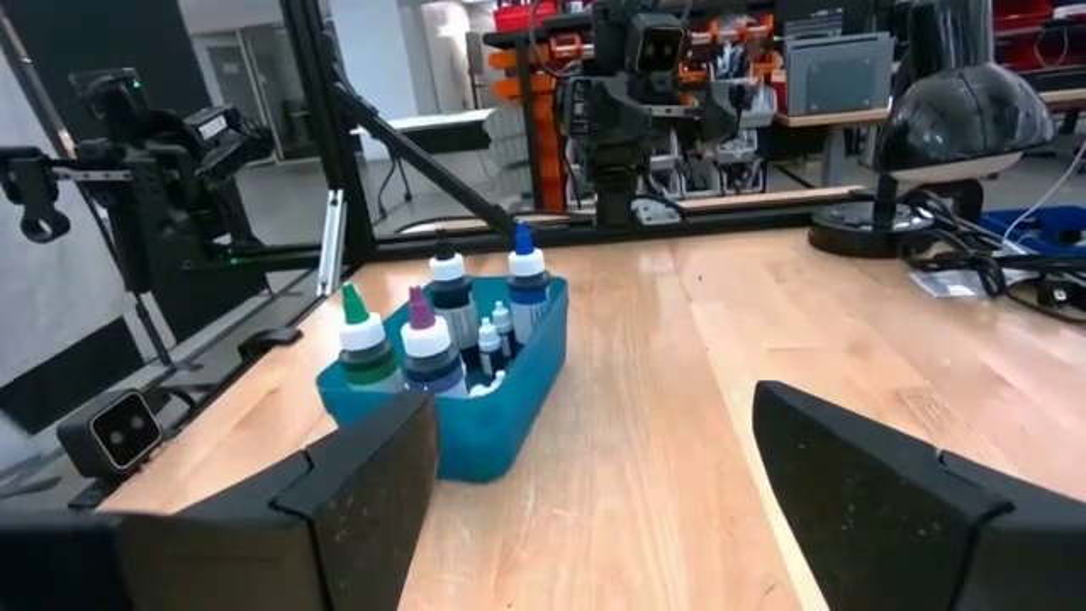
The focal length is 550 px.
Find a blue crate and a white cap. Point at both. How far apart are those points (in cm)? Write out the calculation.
Blue crate: at (484, 423), depth ≈ 31.9 cm
White cap: at (428, 341), depth ≈ 32.7 cm
Gap across the image ≈ 5.8 cm
Depth gap = 32.7 − 31.9 = 0.8 cm
Straight-line distance = √(gap across the image² + depth gap²) = √(5.8² + 0.8²) = 5.9 cm
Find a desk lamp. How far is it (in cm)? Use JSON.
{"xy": [971, 117], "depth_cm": 44.5}
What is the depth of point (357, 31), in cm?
388.1
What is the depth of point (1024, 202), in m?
2.633
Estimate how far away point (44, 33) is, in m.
2.111
